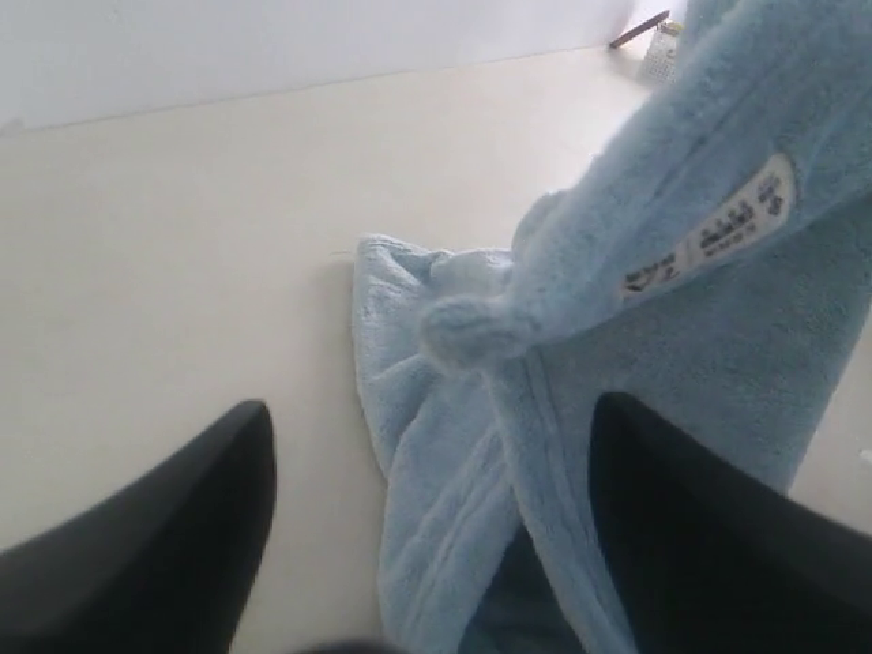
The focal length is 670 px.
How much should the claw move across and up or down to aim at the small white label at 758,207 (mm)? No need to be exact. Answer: 88 millimeters right, 29 millimeters up
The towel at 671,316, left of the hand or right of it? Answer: right
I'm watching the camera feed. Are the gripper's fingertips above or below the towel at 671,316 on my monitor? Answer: below
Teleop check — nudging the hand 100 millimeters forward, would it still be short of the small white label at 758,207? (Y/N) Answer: N
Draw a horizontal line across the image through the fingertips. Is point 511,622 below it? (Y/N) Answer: Y
